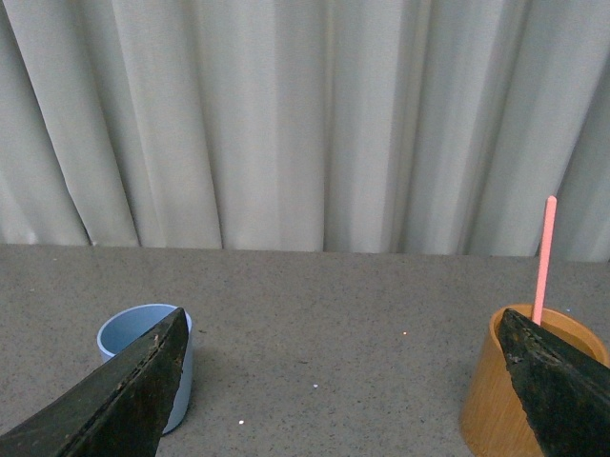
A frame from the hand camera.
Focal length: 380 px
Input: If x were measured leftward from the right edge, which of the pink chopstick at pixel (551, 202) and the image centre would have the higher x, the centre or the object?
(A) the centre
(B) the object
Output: (A) the centre
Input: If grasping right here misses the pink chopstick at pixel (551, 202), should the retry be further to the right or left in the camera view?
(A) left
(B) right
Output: (B) right
